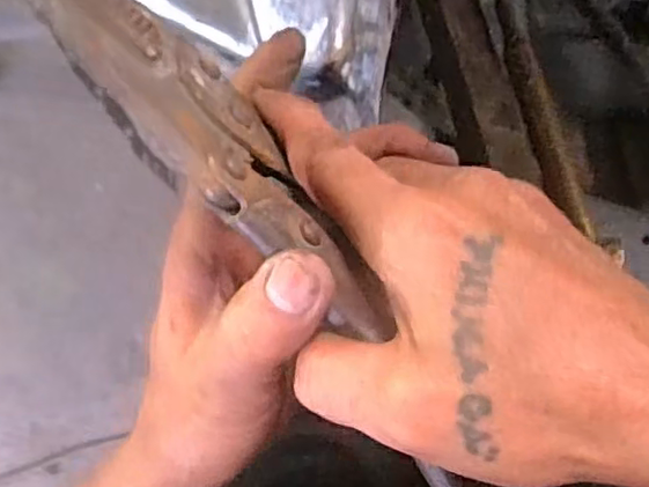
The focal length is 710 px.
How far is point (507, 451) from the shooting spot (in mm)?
180

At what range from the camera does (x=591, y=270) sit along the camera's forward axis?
0.199 m

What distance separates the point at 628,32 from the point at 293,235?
22.65 inches

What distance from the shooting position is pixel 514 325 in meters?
0.180

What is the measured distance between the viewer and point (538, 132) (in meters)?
0.601

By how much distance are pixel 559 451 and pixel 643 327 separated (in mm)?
42

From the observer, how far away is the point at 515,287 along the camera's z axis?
0.185 meters

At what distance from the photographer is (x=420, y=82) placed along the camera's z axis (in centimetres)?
68.9

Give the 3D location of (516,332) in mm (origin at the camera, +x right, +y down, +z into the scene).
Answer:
(50, 24, 179)

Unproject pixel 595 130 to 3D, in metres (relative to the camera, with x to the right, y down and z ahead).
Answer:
(0.271, -0.109, 0.704)

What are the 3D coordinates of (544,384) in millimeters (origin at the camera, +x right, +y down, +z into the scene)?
(58, 37, 177)

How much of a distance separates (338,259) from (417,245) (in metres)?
0.030

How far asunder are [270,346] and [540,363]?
74mm

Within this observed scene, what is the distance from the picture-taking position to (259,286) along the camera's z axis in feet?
0.657

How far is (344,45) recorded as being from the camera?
37.0cm

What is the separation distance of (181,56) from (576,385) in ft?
0.505

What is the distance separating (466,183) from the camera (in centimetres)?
21.0
